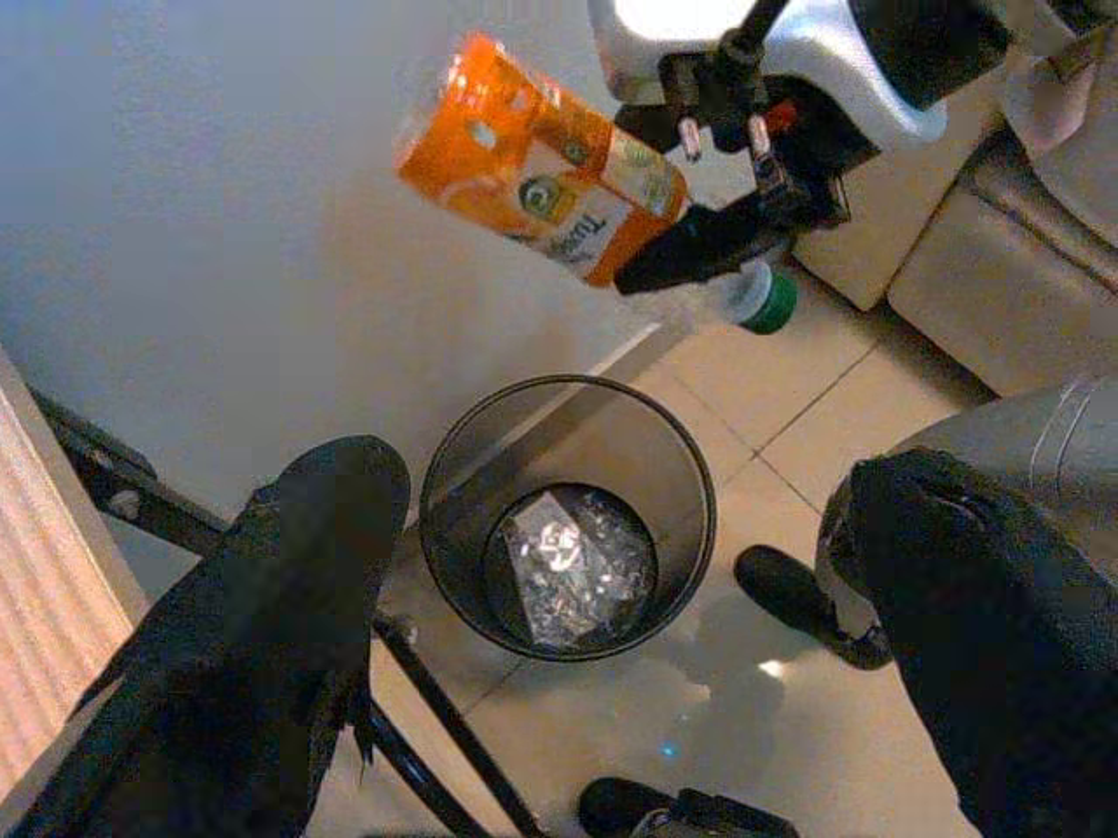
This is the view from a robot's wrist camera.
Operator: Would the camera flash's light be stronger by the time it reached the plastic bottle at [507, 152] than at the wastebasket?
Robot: yes
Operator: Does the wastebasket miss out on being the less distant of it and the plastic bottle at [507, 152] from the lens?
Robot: yes
